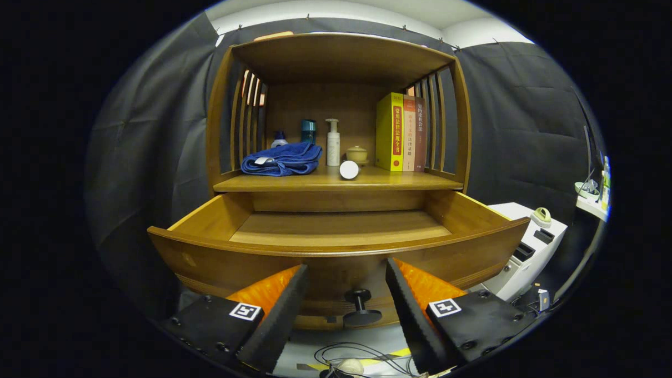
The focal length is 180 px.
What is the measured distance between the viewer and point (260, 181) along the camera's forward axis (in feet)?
1.164

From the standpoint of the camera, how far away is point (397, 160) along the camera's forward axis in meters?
0.511

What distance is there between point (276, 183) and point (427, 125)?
487 mm

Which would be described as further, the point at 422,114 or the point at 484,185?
the point at 484,185

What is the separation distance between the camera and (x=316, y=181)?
0.360 metres

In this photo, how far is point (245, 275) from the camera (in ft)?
0.470

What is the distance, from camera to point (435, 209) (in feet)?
1.434

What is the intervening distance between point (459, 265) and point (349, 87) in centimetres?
70.2

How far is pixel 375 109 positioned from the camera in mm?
615

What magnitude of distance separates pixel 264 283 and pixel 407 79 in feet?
2.340

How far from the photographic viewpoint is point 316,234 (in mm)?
384

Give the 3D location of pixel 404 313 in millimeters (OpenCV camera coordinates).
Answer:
(38, 83, 76)

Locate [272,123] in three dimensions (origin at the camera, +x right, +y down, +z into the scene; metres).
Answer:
(-0.236, -0.280, 0.609)

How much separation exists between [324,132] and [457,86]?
1.561 feet

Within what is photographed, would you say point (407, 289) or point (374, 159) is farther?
point (374, 159)

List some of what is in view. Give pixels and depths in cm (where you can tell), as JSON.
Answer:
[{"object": "knob", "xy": [361, 307]}, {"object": "bench", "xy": [424, 181], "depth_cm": 37.1}]

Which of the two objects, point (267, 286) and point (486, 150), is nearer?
point (267, 286)

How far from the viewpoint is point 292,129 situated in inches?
24.46
